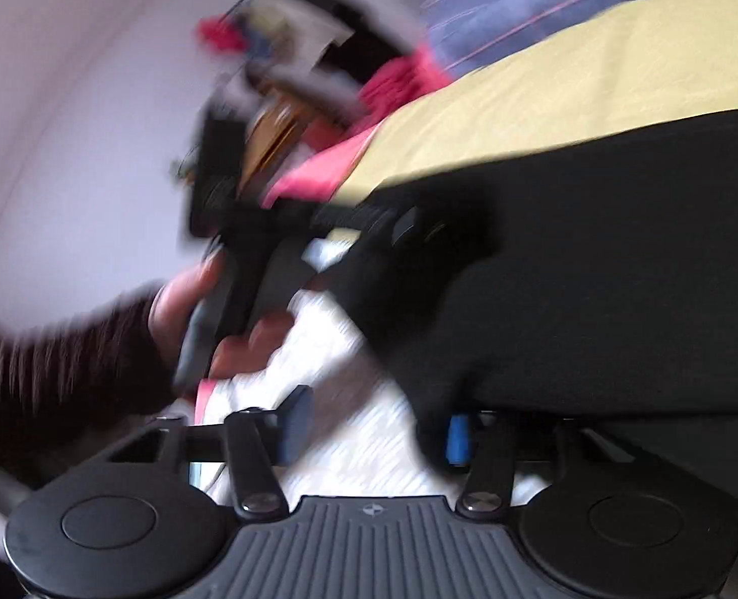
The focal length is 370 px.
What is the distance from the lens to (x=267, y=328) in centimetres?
22.2

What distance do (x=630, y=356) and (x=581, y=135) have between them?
0.14 meters

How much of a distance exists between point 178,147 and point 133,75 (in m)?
0.59

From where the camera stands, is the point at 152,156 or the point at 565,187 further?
the point at 152,156

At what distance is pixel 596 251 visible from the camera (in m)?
0.12

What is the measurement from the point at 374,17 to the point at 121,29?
155.0cm

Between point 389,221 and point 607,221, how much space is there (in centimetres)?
11.3

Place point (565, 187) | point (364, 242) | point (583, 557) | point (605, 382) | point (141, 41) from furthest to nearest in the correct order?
point (141, 41) > point (364, 242) > point (565, 187) > point (605, 382) > point (583, 557)

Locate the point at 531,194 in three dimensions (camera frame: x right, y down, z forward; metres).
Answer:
(0.084, -0.054, 0.175)

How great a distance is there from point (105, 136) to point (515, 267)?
2.35 m

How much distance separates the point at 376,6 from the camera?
151.3 cm

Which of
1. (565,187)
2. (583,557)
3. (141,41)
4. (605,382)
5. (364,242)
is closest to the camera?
(583,557)

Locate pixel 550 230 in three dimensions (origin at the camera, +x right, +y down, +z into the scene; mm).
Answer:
(80, -30, 150)

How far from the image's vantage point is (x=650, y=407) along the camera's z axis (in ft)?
0.26

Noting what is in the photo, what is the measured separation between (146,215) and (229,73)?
36.45 inches

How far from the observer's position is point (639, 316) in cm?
9.4

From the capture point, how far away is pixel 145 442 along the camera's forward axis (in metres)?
0.07

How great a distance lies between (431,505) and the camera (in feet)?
0.18

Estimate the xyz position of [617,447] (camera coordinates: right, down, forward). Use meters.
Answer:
(0.061, 0.037, 0.072)

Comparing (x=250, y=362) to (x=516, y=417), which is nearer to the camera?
(x=516, y=417)

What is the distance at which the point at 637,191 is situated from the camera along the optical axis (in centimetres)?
11.4

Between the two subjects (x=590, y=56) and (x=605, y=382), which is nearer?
(x=605, y=382)

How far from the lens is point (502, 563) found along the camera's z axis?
0.135ft
